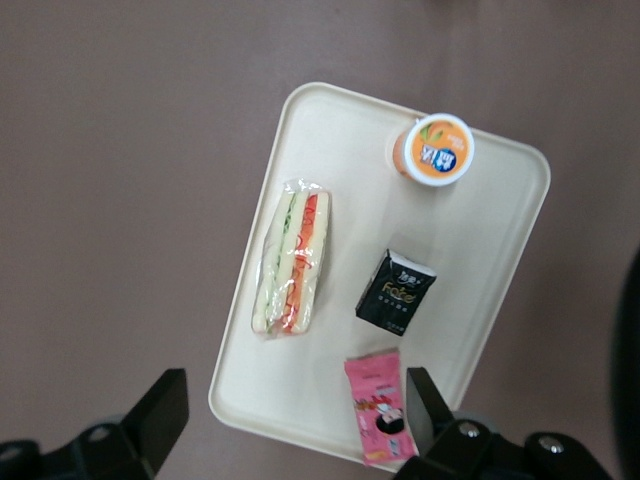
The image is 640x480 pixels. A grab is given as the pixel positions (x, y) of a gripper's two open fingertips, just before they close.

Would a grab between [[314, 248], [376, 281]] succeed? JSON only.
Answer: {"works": false, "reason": "finger_hits_object"}

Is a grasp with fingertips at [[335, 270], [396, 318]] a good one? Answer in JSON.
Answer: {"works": false, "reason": "finger_hits_object"}

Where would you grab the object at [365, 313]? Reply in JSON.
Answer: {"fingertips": [[359, 273], [423, 304]]}

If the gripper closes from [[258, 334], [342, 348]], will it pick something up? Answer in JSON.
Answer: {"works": false, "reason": "slips"}

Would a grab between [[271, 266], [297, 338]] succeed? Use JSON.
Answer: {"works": false, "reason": "slips"}

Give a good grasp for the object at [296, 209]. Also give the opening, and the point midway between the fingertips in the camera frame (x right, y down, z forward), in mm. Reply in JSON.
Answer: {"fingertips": [[243, 283], [329, 297]], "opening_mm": 80, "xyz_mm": [-35, 46, 352]}

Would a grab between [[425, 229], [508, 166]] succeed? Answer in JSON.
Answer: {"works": false, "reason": "misses"}

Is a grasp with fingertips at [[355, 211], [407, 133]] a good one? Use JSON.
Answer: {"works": false, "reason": "finger_hits_object"}

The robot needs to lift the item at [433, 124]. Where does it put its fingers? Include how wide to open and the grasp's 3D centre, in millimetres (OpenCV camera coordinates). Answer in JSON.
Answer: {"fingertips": [[423, 105], [436, 195]], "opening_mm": 74, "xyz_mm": [88, -74, 318]}

